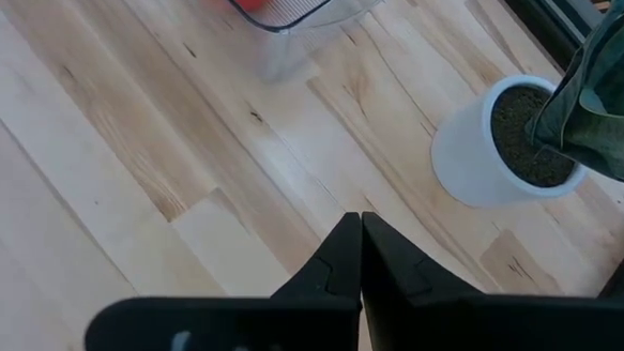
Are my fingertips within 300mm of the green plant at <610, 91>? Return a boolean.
True
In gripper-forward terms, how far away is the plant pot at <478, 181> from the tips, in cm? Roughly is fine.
15
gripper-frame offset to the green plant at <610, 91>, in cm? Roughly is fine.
15 right, 3 up and 10 forward
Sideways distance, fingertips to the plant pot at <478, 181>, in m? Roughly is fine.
0.11 right
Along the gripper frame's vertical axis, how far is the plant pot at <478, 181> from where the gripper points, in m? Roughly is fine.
0.05 down
